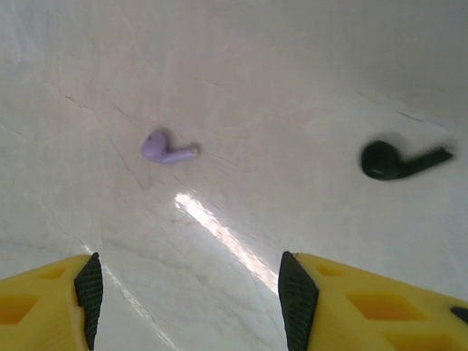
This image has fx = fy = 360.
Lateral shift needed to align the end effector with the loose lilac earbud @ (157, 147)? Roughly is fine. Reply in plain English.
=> It comes to 17 millimetres to the left.
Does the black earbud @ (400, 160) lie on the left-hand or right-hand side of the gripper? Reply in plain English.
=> Looks like right.
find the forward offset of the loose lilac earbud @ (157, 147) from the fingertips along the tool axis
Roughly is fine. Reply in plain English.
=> 109 millimetres from the fingertips.
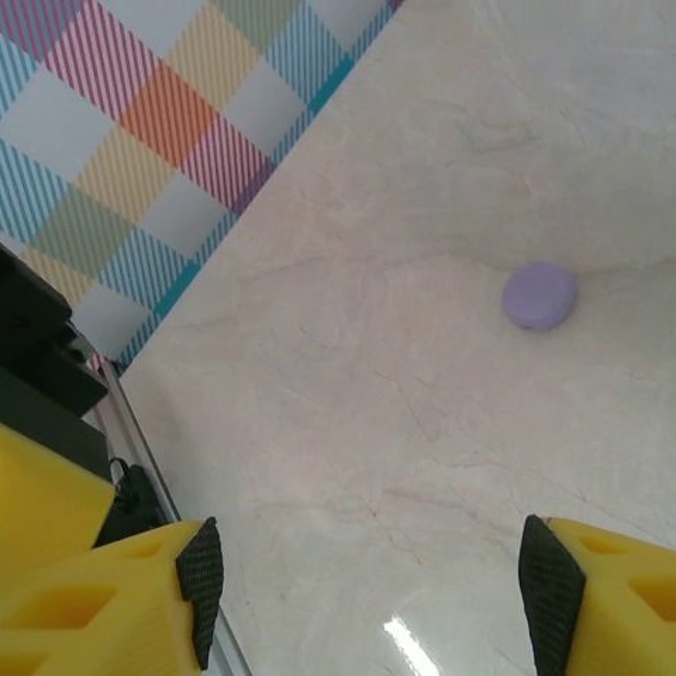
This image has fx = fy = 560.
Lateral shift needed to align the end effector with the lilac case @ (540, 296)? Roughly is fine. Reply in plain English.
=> It comes to 118 millimetres to the right.
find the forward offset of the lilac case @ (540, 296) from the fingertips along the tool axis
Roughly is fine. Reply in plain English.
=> 281 millimetres from the fingertips.
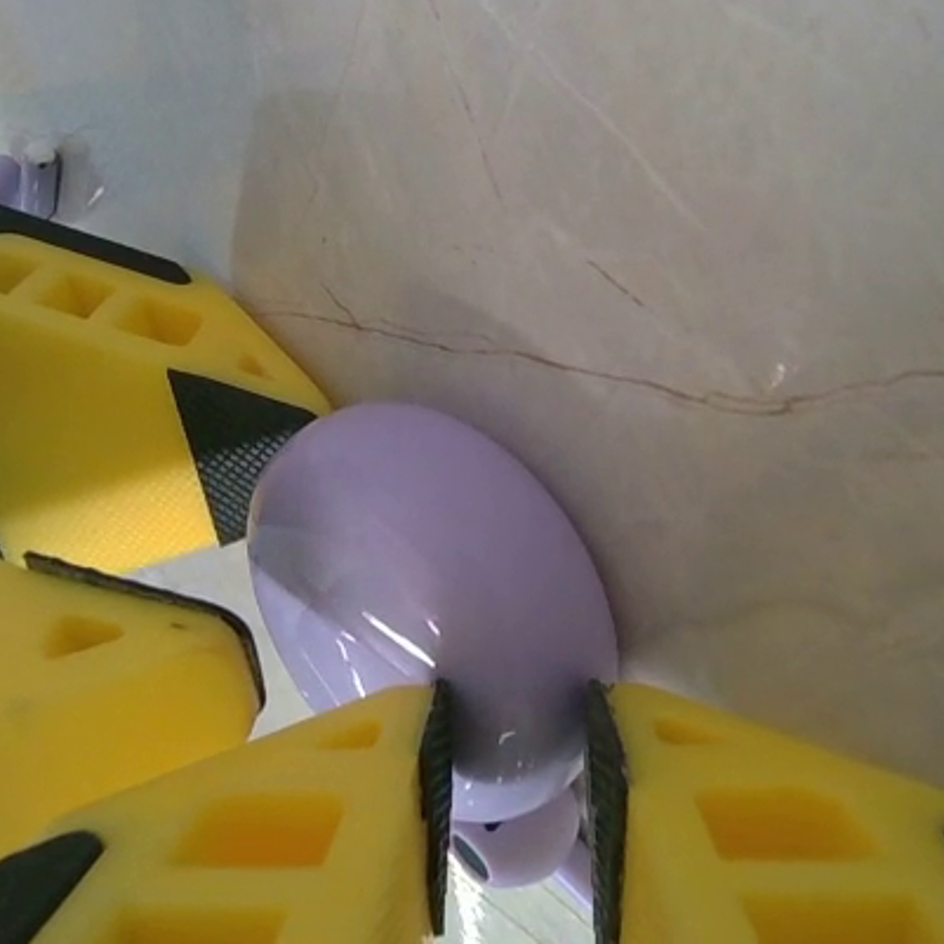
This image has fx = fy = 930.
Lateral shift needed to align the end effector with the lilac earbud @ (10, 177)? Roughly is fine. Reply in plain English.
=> It comes to 101 millimetres to the left.
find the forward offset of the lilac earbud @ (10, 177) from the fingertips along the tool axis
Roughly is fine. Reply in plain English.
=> 114 millimetres from the fingertips.
